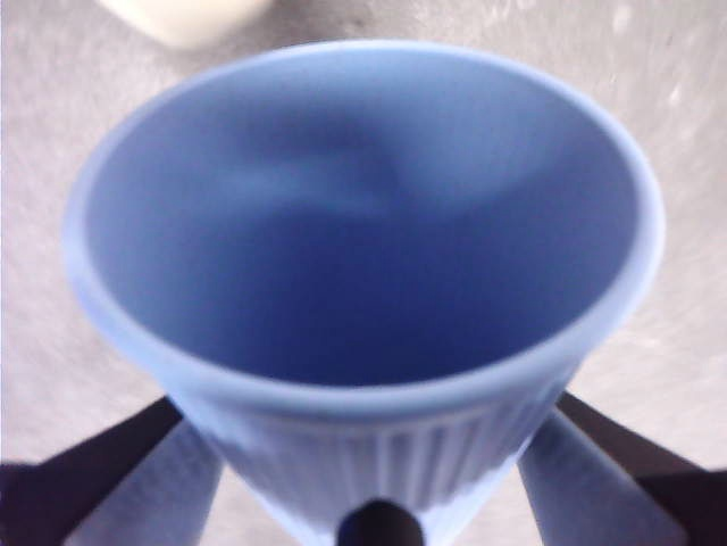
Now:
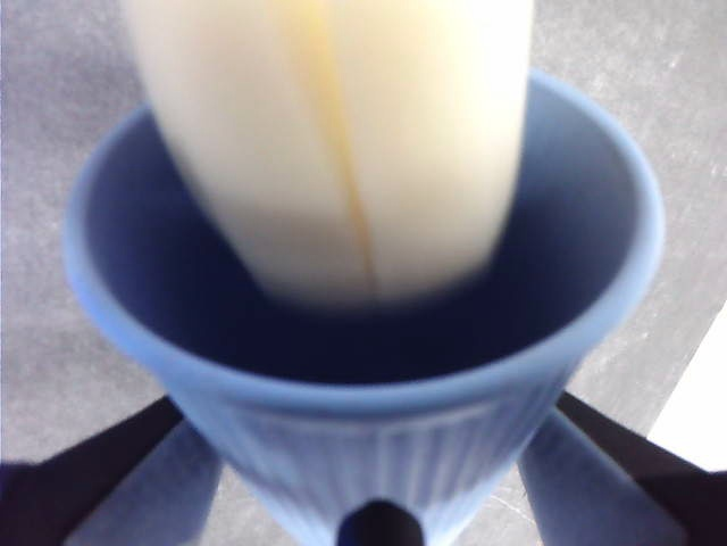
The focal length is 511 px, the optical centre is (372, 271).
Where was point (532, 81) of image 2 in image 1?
out of view
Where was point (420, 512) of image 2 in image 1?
moved
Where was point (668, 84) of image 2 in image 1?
out of view
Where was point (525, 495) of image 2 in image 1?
on the gripper
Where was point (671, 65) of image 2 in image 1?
out of view
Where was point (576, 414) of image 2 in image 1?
on the gripper
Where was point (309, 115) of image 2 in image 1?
out of view
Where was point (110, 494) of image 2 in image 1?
on the gripper
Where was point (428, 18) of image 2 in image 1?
out of view
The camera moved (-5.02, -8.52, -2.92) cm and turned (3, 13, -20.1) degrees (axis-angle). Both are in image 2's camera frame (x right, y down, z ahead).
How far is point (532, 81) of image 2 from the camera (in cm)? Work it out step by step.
Same point in image 1: out of view, so can't triangulate
Depth by eye ≈ 9.1 cm
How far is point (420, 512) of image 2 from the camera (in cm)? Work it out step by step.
Same point in image 1: it moved, so can't triangulate
Depth by eye ≈ 8.3 cm
